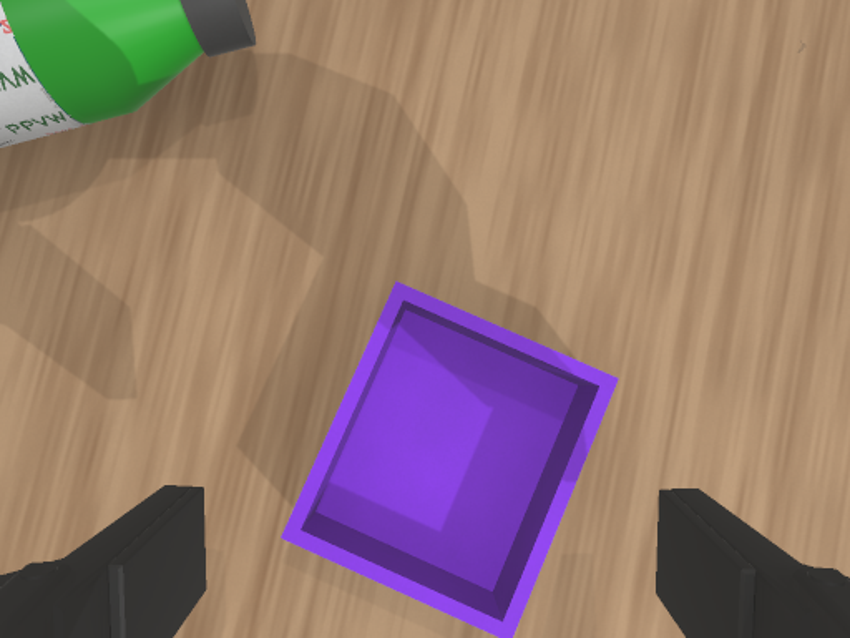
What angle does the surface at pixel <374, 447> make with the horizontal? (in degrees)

0

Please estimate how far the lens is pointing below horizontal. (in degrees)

85

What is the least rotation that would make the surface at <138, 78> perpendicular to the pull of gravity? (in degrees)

83

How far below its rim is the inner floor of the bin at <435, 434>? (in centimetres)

2.3

